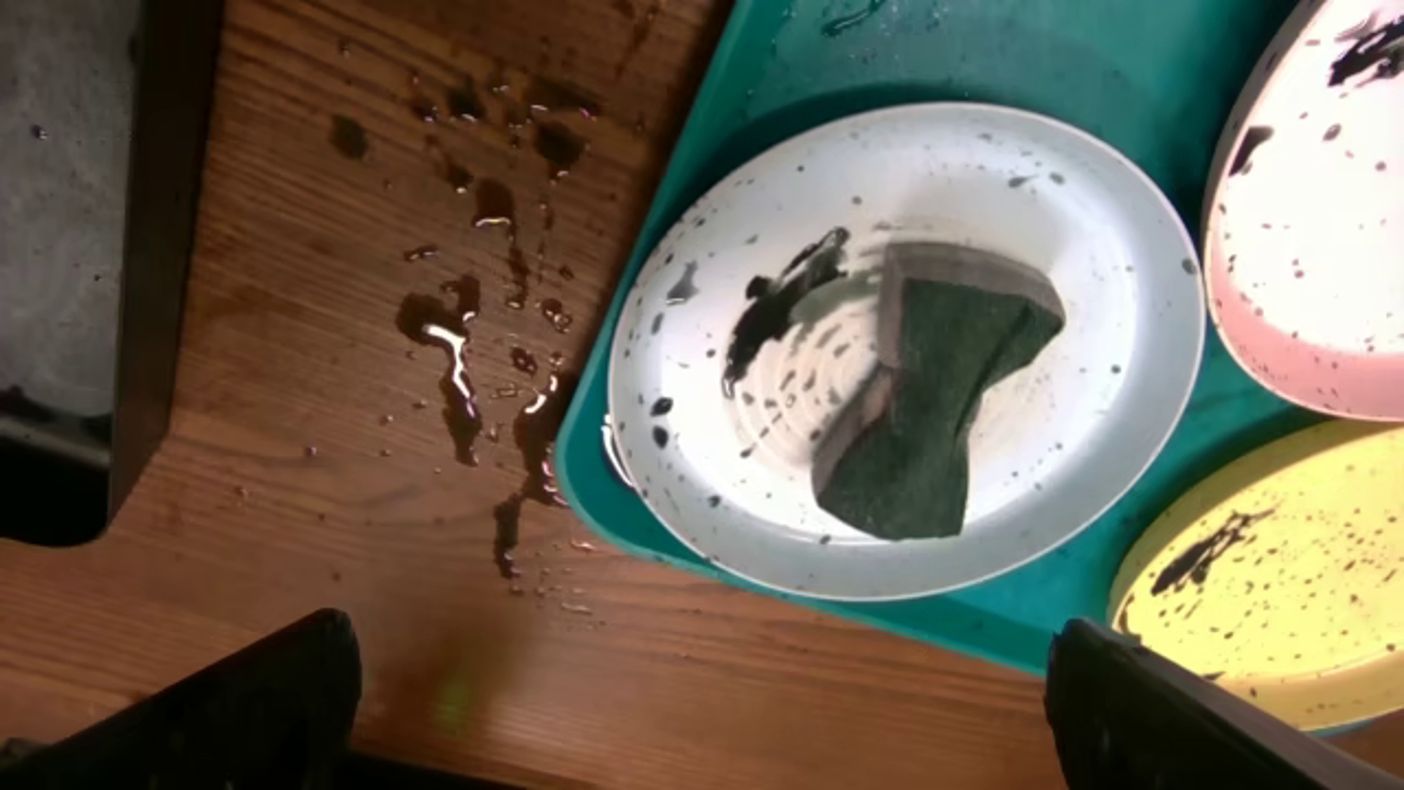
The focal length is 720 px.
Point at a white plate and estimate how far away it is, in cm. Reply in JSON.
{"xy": [981, 176], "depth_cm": 20.8}
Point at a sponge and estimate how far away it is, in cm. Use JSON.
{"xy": [972, 319], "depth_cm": 20.0}
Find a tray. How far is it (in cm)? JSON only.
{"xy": [1128, 66], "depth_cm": 19.2}
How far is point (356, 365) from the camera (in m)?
0.247
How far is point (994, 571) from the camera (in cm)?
27.2
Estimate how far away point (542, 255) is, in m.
0.225
